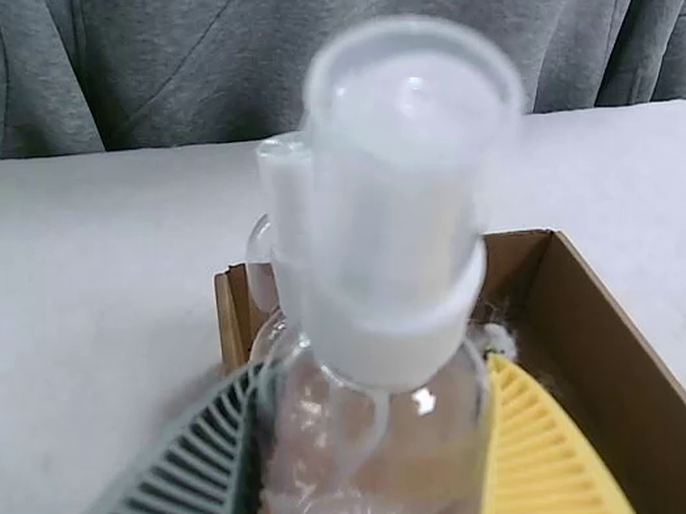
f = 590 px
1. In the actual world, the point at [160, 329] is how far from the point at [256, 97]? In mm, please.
169 mm
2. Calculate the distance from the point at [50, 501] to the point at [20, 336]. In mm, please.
99 mm
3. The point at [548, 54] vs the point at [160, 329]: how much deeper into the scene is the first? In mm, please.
132 mm
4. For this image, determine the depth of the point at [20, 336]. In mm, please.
298 mm
